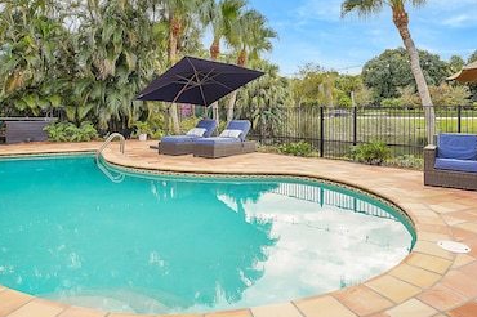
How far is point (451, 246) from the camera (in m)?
3.45
